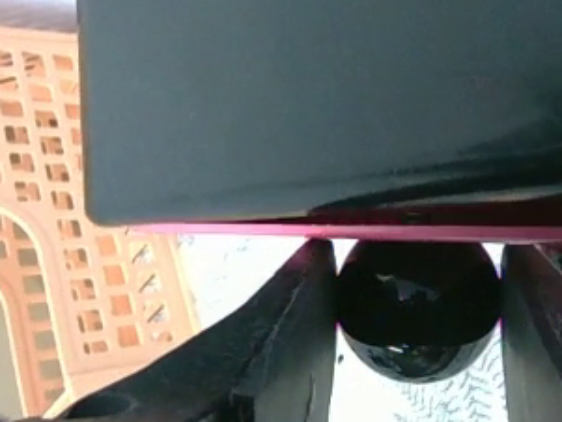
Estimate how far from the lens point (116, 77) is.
6.7 in
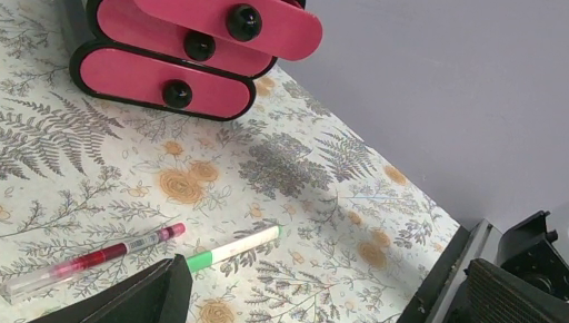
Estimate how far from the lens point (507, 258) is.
16.4 in
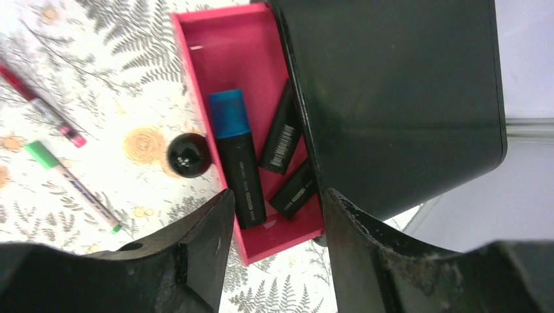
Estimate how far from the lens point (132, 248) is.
2.8 in
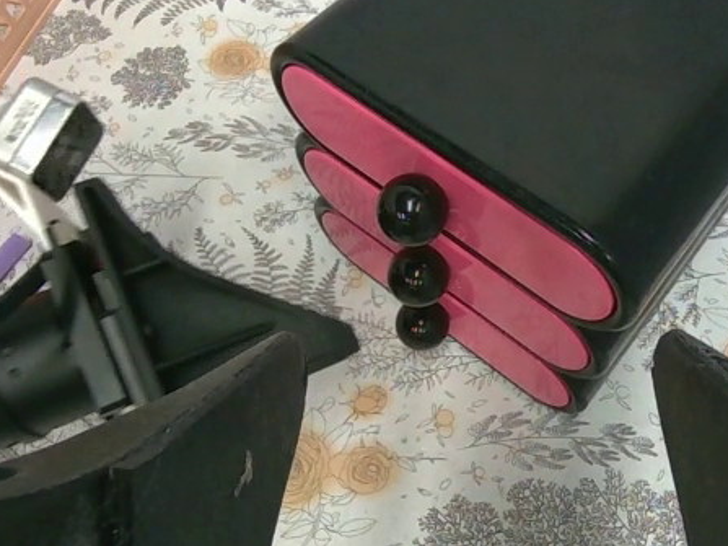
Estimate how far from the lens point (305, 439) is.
16.2 in
